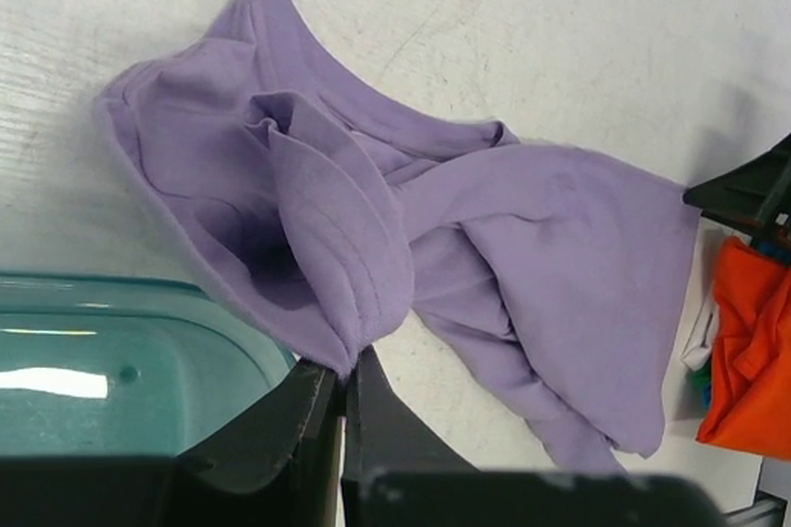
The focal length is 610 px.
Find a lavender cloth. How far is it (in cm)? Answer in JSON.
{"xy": [331, 209], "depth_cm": 15.4}
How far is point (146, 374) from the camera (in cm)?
31.2
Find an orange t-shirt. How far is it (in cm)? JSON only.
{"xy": [785, 357], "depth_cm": 56.2}
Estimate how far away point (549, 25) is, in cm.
43.9
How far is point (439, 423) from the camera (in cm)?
43.5
